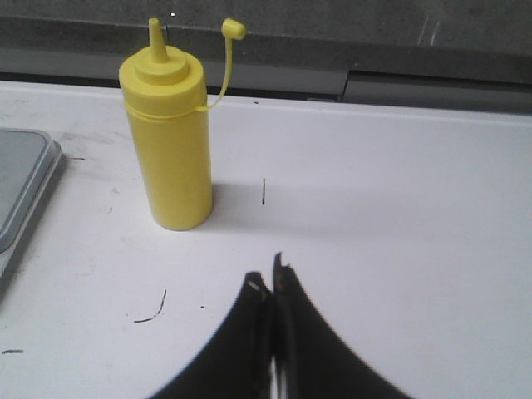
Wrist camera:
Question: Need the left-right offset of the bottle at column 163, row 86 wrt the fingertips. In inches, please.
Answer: left 2.9

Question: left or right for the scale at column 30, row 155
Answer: left

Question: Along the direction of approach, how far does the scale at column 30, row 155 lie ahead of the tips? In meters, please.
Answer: 0.290

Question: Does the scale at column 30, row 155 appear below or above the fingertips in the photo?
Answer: above

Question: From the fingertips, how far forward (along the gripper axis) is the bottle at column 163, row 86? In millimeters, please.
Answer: 193

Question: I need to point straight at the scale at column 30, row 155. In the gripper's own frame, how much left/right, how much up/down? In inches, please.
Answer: left 9.2, then down 1.6

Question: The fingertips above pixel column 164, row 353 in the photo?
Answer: yes

